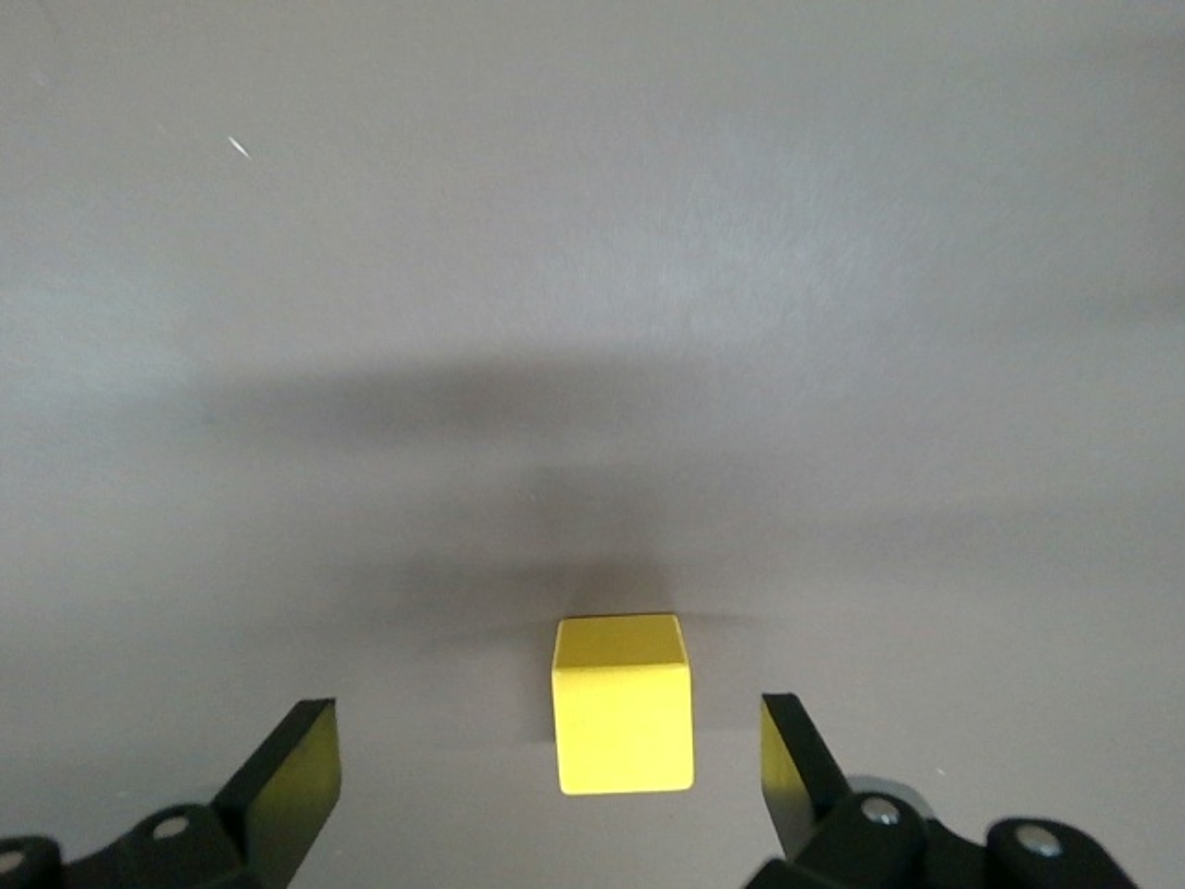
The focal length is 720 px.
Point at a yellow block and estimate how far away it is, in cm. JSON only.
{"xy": [619, 667], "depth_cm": 24.7}
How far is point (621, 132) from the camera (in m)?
0.266
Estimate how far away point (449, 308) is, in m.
0.278
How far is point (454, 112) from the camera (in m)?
0.266
